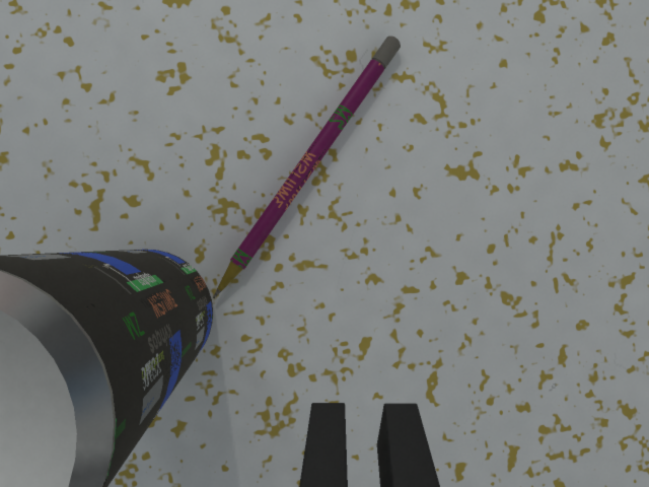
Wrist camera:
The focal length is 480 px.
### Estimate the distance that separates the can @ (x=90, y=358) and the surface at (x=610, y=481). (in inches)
10 inches

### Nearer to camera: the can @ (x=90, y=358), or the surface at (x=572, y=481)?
the can @ (x=90, y=358)

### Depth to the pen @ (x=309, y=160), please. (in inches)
8 inches

